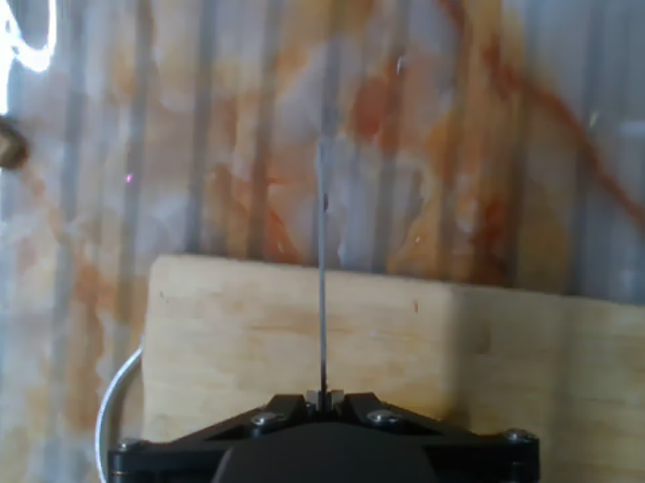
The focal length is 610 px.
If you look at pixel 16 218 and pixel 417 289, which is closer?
pixel 417 289

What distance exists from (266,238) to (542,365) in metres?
0.18

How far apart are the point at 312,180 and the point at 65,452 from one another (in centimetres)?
23.5

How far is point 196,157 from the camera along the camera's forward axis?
15.06 inches

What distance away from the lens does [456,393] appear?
36.4 centimetres

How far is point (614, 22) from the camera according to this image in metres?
0.37

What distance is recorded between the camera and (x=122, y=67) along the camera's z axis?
382 millimetres

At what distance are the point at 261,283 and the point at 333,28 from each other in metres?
0.16

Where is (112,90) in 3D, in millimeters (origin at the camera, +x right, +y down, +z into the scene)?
(-131, -95, 383)

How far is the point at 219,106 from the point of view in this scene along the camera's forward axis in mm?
381

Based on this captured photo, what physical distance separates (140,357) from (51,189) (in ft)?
0.39

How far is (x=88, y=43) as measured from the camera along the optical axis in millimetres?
383

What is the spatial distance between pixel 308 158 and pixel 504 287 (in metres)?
0.15

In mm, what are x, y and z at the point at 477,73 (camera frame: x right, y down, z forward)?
(96, -104, 373)

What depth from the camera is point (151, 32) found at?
1.250 feet

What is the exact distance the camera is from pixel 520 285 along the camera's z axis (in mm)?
376

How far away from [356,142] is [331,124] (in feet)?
0.07

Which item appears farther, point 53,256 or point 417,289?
point 53,256

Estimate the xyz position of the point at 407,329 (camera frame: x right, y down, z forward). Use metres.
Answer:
(0.051, 0.053, 0.363)

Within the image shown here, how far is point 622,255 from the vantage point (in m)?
0.37

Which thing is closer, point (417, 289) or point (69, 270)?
point (417, 289)
